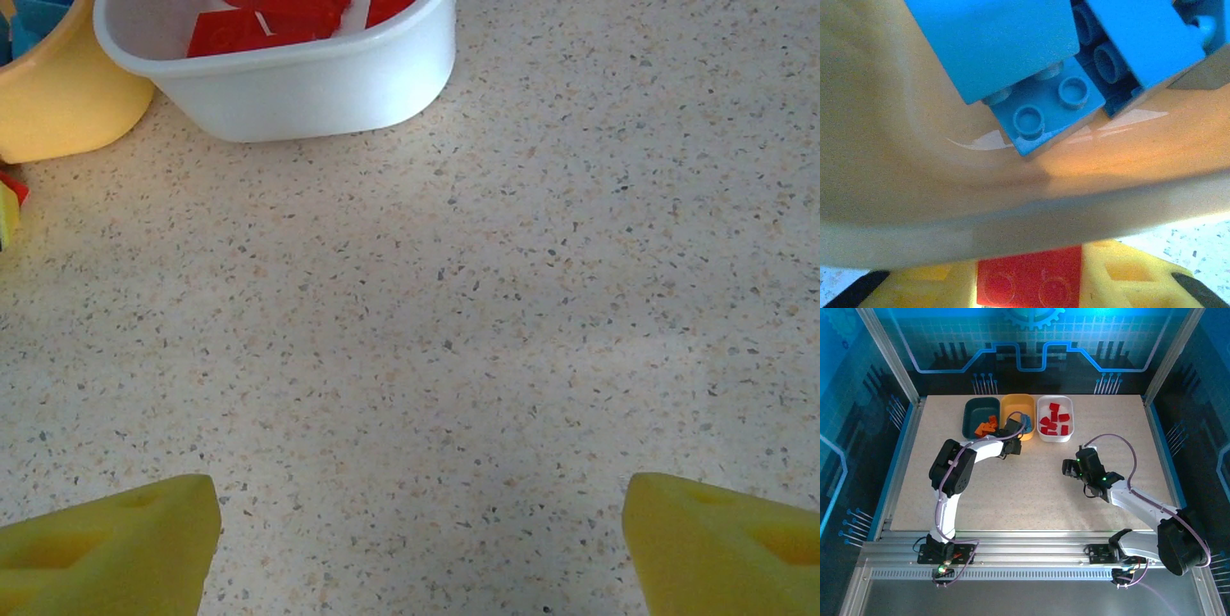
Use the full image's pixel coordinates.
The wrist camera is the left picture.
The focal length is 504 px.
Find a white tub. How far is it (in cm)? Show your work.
Pixel: (321, 97)
Opposite edges: (128, 70), (451, 70)
Size in pixels = 451 - 128 = 323 px
Physical size ≈ 13.9 cm
Distance from the camera = focal length × physical size / size in pixels = 504 × 13.9 / 323 = 21.7 cm
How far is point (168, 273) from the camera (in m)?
0.245
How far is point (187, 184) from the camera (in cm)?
26.1
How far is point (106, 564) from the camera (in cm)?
6.2
